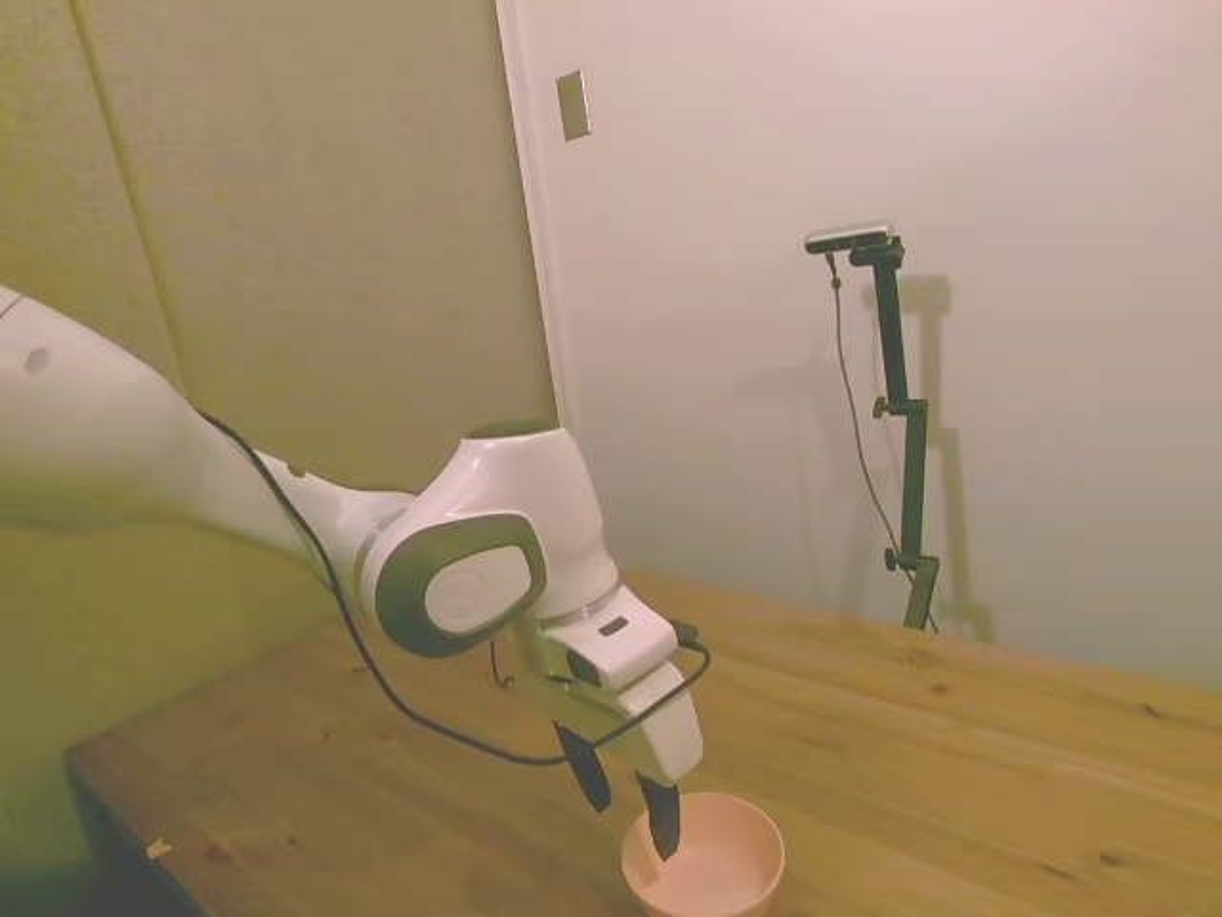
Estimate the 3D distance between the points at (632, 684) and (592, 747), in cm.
16.6
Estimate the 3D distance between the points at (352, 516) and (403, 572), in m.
0.113
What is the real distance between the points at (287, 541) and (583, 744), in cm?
29.1
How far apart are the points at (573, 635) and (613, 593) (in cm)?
4.4
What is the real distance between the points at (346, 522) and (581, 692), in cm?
21.3
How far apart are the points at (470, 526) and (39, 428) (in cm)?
22.0
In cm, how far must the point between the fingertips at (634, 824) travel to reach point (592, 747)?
6.8
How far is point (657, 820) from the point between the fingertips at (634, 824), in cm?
6.8
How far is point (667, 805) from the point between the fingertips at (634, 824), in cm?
7.2
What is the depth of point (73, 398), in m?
0.344
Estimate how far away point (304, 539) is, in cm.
52.4
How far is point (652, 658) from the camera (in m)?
0.497
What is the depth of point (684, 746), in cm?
50.2
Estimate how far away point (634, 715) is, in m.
0.489
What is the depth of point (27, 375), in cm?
33.3
